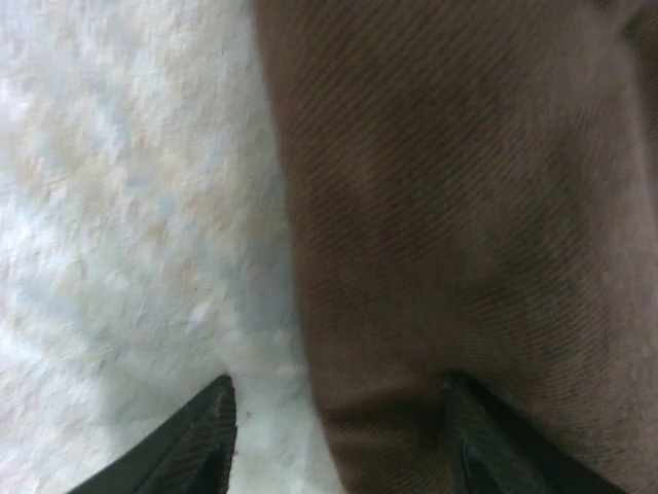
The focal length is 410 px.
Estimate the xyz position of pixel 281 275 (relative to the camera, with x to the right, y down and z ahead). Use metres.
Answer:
(-0.012, 0.006, 0.095)

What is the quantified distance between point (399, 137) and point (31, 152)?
0.207ft

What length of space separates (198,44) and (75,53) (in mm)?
20

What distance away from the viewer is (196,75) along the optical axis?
7.4cm

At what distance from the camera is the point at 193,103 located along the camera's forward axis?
0.076m

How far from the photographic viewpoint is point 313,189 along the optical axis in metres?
0.081

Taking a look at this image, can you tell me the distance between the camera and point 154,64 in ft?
0.232

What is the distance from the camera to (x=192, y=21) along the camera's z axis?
71 mm

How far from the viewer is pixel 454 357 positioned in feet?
0.299

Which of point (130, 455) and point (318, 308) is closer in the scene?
point (130, 455)

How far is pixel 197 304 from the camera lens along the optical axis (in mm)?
88

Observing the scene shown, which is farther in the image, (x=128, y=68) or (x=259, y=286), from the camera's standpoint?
(x=259, y=286)

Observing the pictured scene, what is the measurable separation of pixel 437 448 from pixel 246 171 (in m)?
0.082

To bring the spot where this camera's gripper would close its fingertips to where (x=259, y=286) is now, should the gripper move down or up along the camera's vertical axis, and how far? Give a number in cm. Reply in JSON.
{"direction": "up", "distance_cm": 2.6}

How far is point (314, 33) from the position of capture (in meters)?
0.070

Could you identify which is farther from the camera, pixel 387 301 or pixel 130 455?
pixel 387 301

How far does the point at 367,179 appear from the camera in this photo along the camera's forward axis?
0.252 ft

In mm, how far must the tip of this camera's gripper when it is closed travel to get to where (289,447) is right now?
30

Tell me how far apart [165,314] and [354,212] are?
45 millimetres

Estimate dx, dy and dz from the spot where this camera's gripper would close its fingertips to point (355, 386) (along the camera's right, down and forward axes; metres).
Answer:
(0.003, -0.001, 0.003)

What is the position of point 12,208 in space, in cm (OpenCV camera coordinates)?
(-5.5, -0.7, 6.8)

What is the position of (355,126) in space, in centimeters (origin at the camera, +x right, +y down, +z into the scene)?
(0.4, -2.2, 7.4)

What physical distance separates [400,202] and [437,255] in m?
0.014

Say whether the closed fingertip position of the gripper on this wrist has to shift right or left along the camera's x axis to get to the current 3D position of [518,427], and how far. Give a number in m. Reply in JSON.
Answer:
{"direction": "right", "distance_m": 0.029}

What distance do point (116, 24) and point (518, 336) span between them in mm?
96
